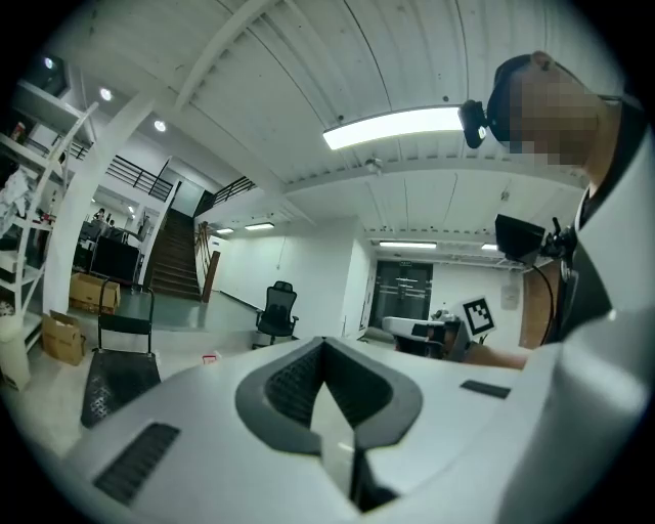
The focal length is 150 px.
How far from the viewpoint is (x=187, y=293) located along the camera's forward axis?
2878 mm

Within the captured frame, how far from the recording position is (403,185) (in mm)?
2029

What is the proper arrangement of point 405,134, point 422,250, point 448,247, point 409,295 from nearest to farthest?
1. point 405,134
2. point 448,247
3. point 422,250
4. point 409,295

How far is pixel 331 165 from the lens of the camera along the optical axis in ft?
6.465

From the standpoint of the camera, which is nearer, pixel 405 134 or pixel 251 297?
pixel 405 134

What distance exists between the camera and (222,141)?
1.551 meters

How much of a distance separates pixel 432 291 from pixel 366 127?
195.08 inches

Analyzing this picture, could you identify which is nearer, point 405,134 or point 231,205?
point 405,134

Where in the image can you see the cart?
[112, 379]

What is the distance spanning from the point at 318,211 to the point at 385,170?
6.105ft

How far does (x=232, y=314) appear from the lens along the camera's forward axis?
9.697ft

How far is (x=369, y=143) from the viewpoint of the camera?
4.915ft

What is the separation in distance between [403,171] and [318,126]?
3.620 feet

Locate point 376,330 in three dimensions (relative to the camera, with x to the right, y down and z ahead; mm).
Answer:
(1650, 2191, 4604)

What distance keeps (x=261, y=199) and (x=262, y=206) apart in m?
0.394

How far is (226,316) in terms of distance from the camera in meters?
2.684

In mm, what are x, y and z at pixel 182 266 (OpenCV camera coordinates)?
(-3850, 127, 3338)

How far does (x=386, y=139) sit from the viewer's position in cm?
139.1
